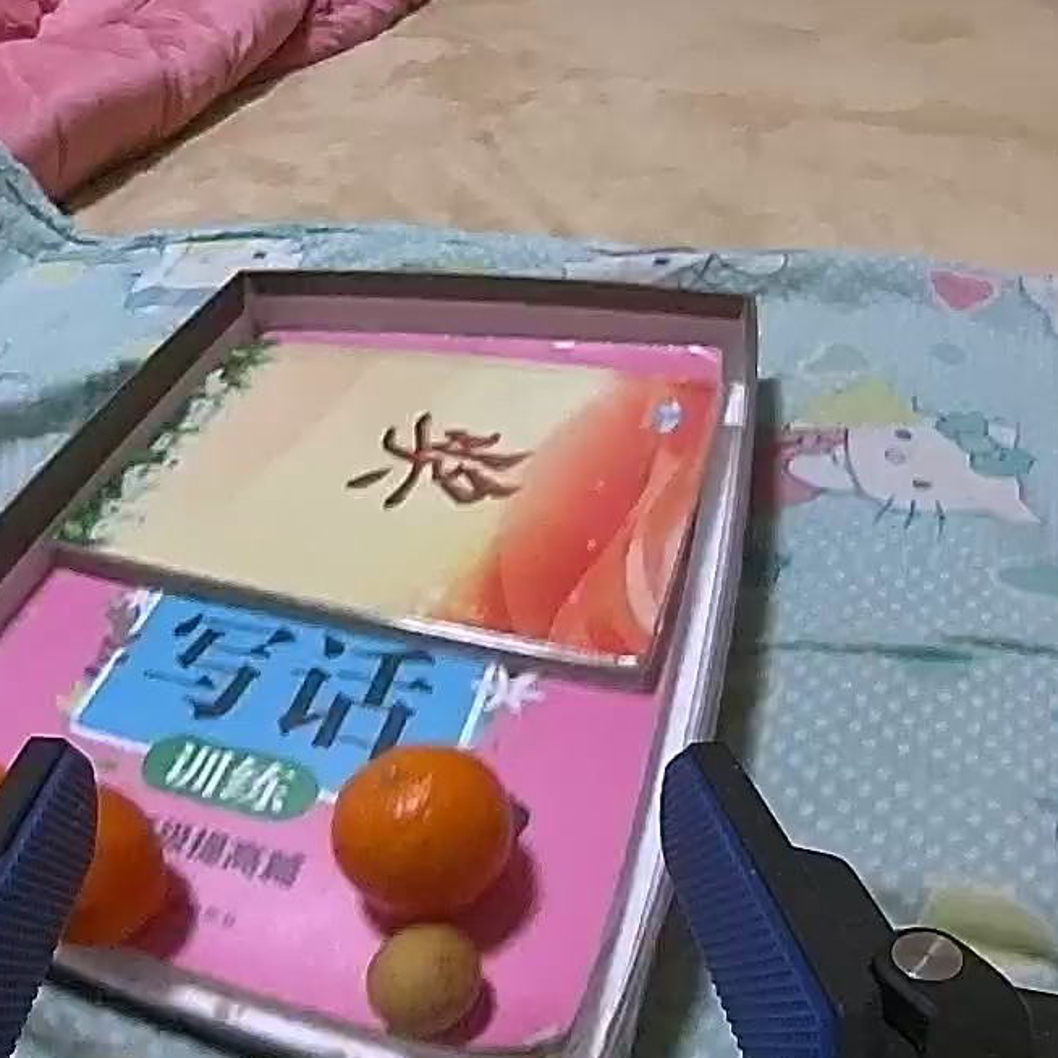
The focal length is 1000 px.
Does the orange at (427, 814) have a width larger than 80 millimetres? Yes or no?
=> no
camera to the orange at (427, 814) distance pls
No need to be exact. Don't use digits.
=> one hundred ninety-nine millimetres
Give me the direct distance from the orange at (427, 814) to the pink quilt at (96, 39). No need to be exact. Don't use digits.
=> seven hundred thirty-two millimetres
